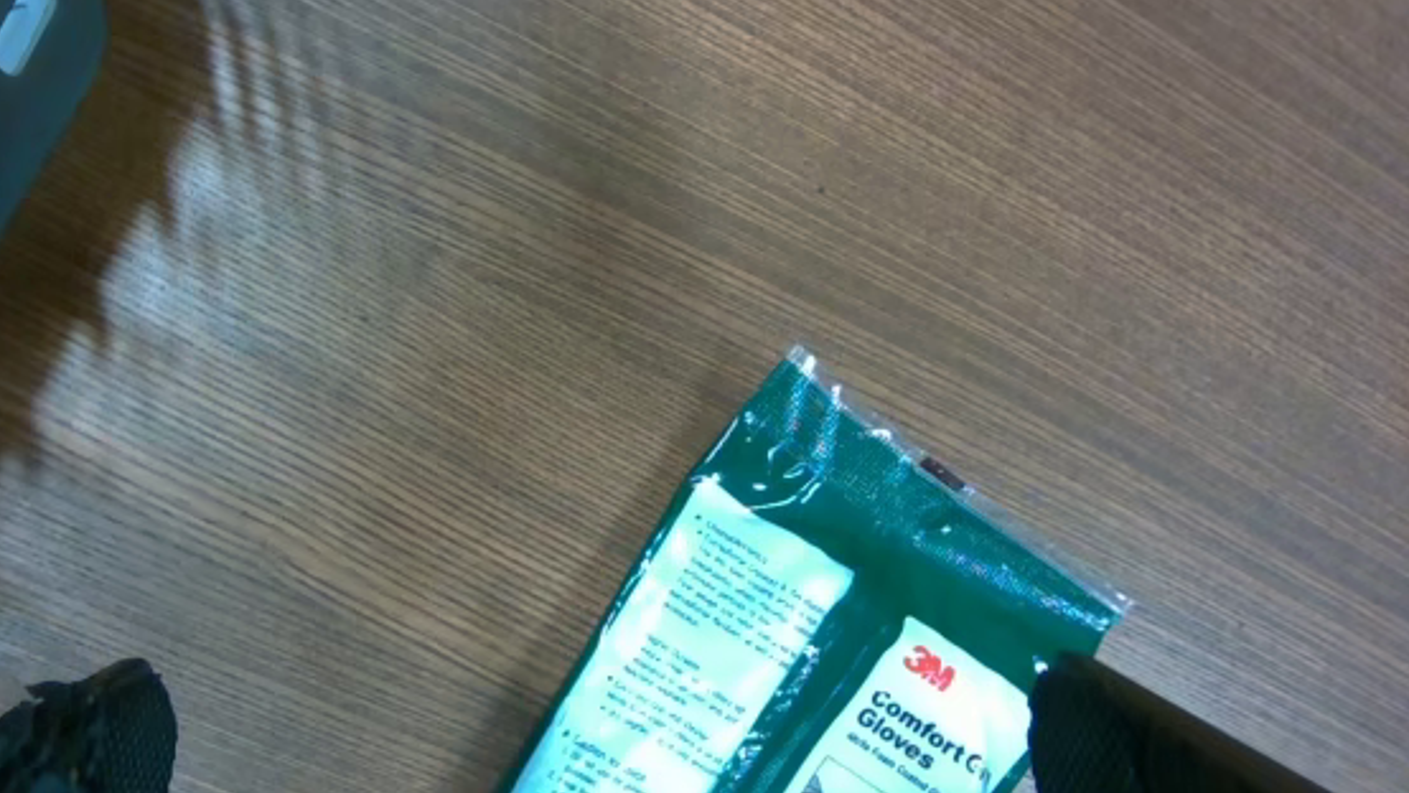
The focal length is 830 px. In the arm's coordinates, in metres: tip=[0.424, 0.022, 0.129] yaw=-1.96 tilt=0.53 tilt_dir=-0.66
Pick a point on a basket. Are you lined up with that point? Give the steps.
Basket: at (29, 108)
Going straight down, the gripper lands at: (524, 560)
Gap right in the picture: about -0.119 m
Gap up in the picture: about 0.110 m
Picture right, in the arm's axes = (cos(yaw), sin(yaw)) = (cos(-1.96), sin(-1.96)) = (-0.379, -0.925)
Picture up, in the arm's axes = (-sin(yaw), cos(yaw)) = (0.925, -0.379)
Move = gap right * picture right + gap up * picture up = -0.119 * (-0.379, -0.925) + 0.110 * (0.925, -0.379) = (0.147, 0.068) m
New position = tip + move = (0.424, 0.022) + (0.147, 0.068) = (0.571, 0.090) m
Length of the move = sqrt(0.147^2 + 0.068^2) = 0.162 m
Lined up (within 0.02 m)? 0.162 >= 0.02, so no
